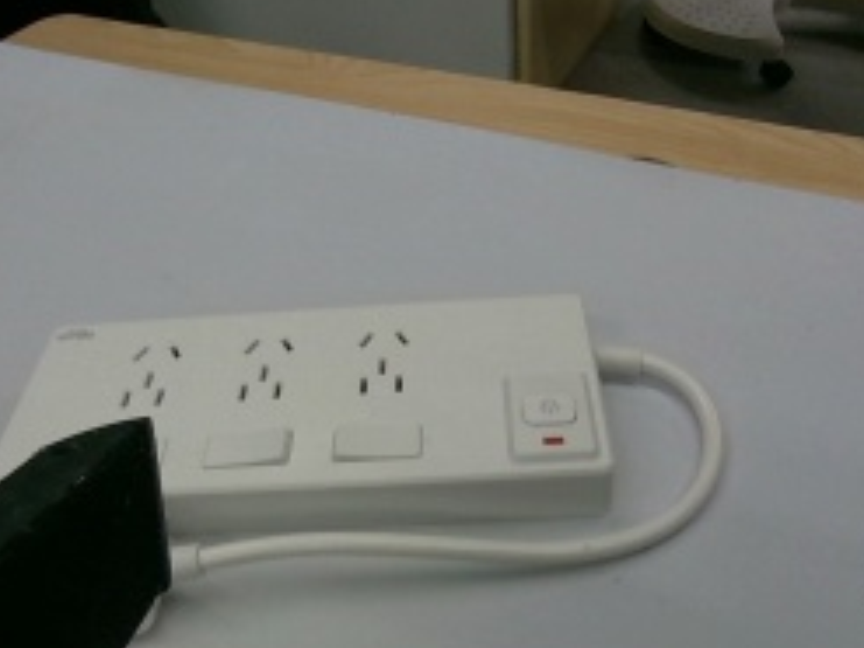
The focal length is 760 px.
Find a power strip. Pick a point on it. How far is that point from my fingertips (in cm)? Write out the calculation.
Where the fingertips would meet: at (510, 436), depth ~ 11.2 cm
Power strip: at (397, 415), depth ~ 26.1 cm
Forward = object depth - fingertip depth = 26.1 - 11.2 = 14.9 cm
Right of the fingertips ~ -2.7 cm
Down from the fingertips ~ 0.1 cm
Straight-line distance = sqrt(forward**2 + right**2 + down**2) = sqrt(14.9**2 + (-2.7)**2 + 0.1**2) = 15.1 cm
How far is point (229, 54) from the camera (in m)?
0.576
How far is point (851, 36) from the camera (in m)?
1.758
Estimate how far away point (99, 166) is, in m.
0.438
